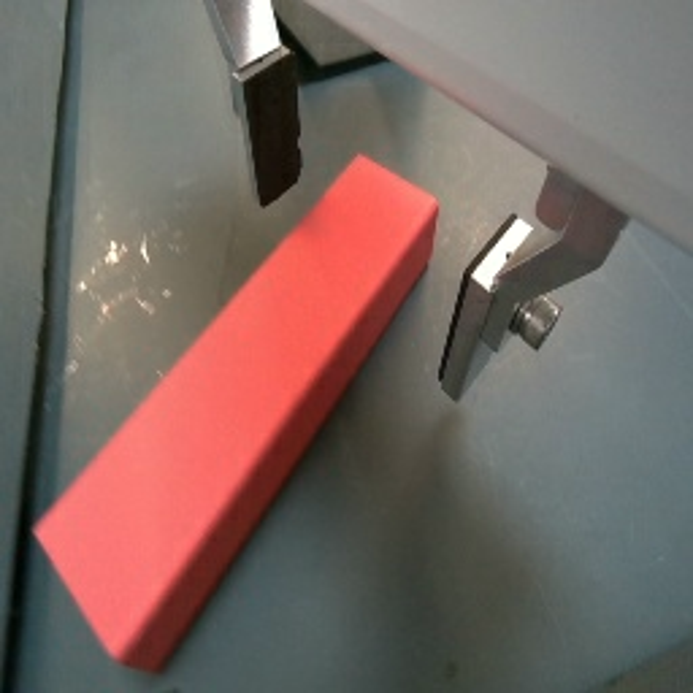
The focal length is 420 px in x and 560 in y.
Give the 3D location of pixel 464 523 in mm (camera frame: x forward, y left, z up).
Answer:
(135, -40, -43)

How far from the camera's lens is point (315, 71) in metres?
0.256

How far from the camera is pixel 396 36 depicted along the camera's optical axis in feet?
0.222

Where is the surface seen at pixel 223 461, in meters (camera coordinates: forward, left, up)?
(0.121, 0.033, -0.025)

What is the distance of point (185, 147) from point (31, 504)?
15.1cm

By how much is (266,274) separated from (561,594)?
0.400 ft

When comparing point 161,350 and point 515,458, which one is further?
point 161,350

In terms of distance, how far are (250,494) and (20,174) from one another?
171 mm

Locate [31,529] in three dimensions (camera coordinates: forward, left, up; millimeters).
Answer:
(141, 103, -46)

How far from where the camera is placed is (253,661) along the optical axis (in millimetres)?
121

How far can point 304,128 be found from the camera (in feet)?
0.761

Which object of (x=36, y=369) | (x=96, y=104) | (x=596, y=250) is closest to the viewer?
(x=596, y=250)

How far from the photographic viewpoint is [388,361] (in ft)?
0.538

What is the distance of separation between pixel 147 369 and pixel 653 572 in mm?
182

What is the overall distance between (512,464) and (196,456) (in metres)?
0.103

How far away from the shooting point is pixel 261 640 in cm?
12.4

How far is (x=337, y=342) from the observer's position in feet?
0.453

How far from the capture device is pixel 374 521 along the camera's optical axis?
0.137 meters

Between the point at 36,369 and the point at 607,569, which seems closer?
the point at 607,569

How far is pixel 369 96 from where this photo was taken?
243mm

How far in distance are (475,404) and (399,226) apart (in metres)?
0.057

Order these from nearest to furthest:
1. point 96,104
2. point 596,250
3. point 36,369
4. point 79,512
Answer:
point 596,250
point 79,512
point 36,369
point 96,104

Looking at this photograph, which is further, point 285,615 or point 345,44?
point 345,44
